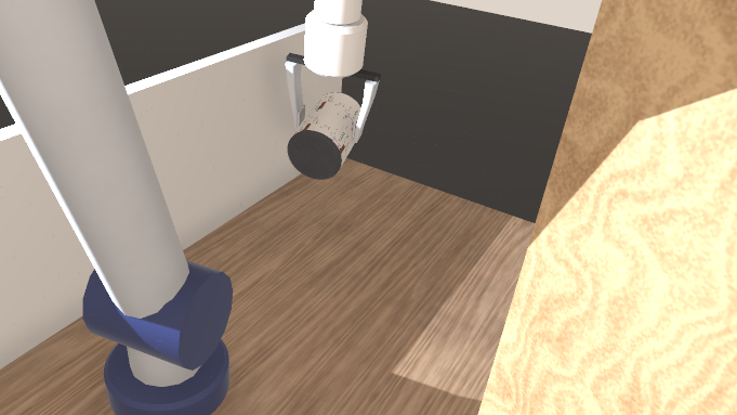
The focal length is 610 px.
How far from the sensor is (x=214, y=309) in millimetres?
509

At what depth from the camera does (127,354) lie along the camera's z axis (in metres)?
0.545

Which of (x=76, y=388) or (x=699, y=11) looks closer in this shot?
(x=699, y=11)

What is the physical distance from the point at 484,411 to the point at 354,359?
0.301 meters

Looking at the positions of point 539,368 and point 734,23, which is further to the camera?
point 539,368

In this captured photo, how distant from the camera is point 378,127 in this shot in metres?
2.761

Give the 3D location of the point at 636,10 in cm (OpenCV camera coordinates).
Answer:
(8.9, -6.5, 21.4)

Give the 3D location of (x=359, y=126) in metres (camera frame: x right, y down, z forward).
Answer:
(-0.012, -0.103, 0.783)

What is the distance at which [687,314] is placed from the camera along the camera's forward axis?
0.708 ft

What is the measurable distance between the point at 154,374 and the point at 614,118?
0.429m

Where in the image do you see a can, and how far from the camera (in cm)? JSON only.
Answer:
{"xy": [325, 137], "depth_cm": 75.8}

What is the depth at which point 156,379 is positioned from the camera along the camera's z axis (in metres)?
0.514

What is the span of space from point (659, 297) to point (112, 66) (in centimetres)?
29.6

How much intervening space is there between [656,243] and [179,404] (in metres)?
0.417

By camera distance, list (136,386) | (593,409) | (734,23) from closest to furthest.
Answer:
(734,23) < (593,409) < (136,386)

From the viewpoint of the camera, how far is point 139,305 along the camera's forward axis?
0.455 m

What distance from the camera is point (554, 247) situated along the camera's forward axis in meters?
0.266

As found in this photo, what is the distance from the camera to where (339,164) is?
0.776m
